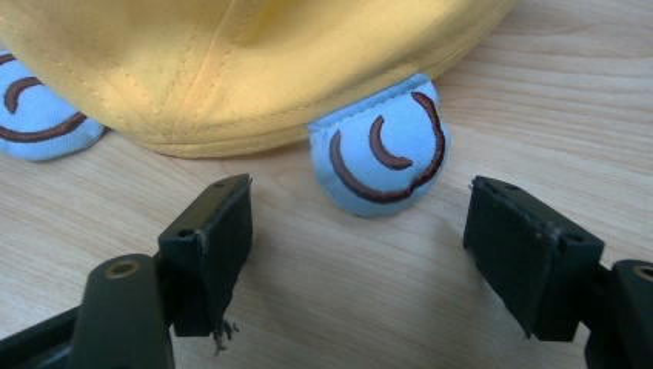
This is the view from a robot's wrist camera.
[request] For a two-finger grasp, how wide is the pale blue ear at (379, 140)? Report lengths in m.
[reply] 0.043 metres, roughly.
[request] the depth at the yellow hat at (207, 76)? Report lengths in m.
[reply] 0.103 metres.
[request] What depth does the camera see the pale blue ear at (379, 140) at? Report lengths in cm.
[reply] Roughly 9.9 centimetres.
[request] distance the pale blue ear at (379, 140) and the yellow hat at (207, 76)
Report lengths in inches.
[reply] About 2.2 inches, straight-line.
